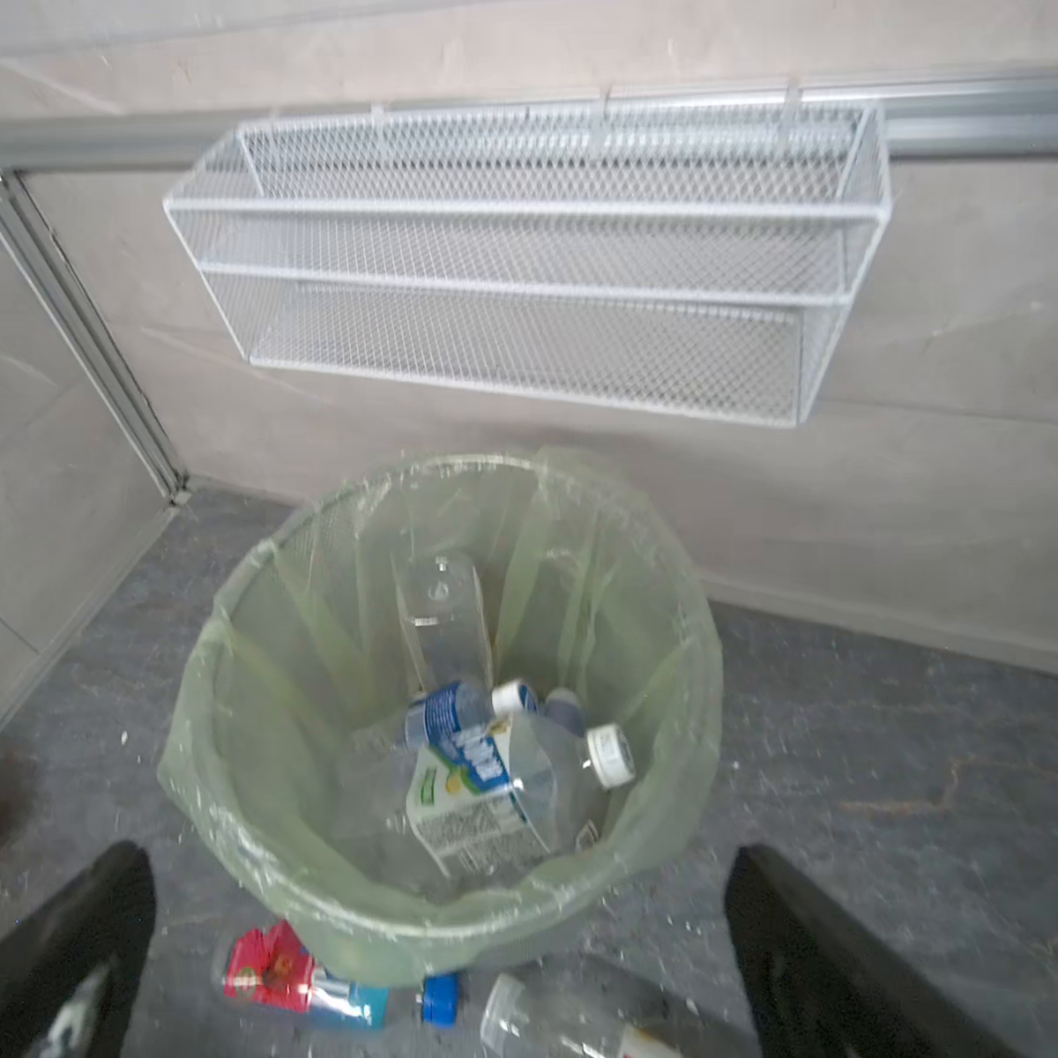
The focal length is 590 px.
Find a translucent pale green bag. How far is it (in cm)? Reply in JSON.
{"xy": [599, 622], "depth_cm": 38.6}
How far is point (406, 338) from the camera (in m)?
0.483
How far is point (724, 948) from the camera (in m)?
0.440
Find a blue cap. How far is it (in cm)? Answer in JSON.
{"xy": [441, 1016], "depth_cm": 40.6}
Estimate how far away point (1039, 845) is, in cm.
45.7
